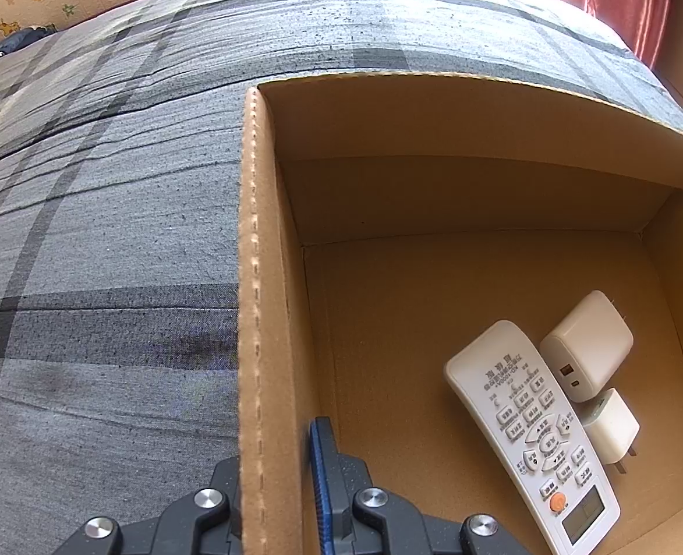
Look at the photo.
Prompt: Quick one: how much further out is the spot at (68, 73) than the box wall located at (255, 342)?
Response: 0.350 metres.

Prompt: Which object lies further away from the lens, the spot at (213, 122) or the spot at (250, 472)?
Response: The spot at (213, 122).

Prompt: what depth is the spot at (396, 391) at
Response: 0.171 metres.

Prompt: What's the depth of the spot at (378, 171) in this frame?
Response: 0.167 metres.

Prompt: What is the distance between the camera and the spot at (467, 57)?
Response: 0.352 metres.

Prompt: Depth reading at the spot at (335, 86)?
Response: 0.128 metres.

Prompt: what is distance between the box wall located at (255, 342) and the spot at (378, 171)
Response: 0.121 metres.

